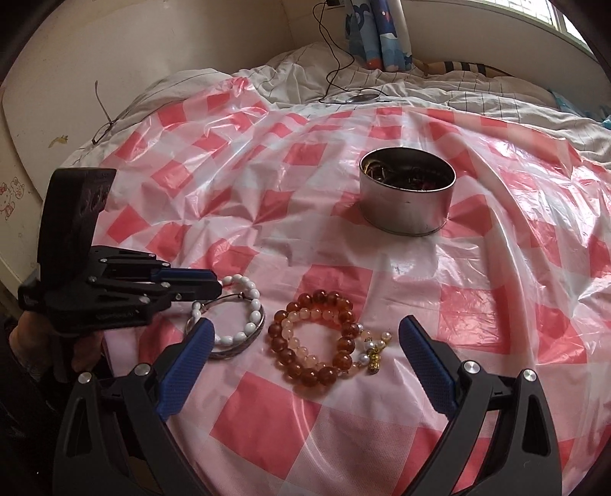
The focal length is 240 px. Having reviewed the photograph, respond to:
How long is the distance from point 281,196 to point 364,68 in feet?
2.519

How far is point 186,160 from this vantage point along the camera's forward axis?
1.105 feet

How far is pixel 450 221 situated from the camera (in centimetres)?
20.1

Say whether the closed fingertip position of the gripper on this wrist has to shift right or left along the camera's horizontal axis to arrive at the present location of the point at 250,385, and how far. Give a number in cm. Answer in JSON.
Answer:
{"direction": "left", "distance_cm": 3.8}

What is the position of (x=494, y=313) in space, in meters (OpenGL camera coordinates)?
(0.133, -0.040, -0.123)

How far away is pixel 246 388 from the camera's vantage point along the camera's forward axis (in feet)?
0.431

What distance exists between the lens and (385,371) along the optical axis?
0.408 feet

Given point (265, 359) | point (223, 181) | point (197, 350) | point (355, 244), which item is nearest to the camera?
point (197, 350)

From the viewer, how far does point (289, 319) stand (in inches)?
6.57

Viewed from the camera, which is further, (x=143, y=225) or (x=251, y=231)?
(x=143, y=225)

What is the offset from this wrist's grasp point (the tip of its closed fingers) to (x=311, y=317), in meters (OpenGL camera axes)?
(0.002, -0.009, -0.040)

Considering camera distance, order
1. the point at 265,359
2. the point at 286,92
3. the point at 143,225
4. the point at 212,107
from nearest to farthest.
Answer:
the point at 265,359, the point at 143,225, the point at 212,107, the point at 286,92

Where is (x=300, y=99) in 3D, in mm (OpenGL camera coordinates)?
(-21, 535, -672)

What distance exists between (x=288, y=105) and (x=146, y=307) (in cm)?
74.9

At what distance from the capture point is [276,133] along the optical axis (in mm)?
420

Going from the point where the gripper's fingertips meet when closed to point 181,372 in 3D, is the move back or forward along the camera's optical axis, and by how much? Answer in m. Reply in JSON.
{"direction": "back", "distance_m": 0.056}

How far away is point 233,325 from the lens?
0.556ft

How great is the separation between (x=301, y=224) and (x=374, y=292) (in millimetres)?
107

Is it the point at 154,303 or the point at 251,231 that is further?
the point at 251,231

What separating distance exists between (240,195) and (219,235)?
0.086 metres

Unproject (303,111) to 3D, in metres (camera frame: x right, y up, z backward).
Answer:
(-0.009, 0.396, -0.561)

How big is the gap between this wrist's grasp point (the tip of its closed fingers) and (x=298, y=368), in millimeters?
36

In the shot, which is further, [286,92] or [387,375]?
[286,92]

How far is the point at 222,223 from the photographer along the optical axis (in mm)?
280

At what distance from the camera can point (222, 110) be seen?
1.350 ft

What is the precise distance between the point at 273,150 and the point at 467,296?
14.02 inches

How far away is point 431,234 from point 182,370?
214 mm
